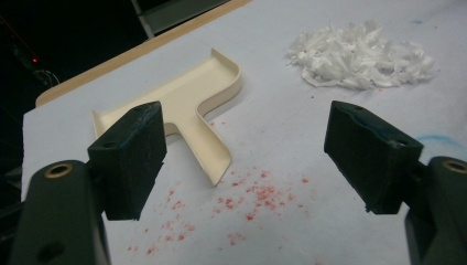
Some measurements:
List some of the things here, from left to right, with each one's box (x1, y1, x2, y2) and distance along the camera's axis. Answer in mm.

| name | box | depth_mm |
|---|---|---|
| beige plastic dustpan | [93, 50, 241, 186] | 289 |
| white shredded paper pile | [289, 21, 434, 89] | 273 |

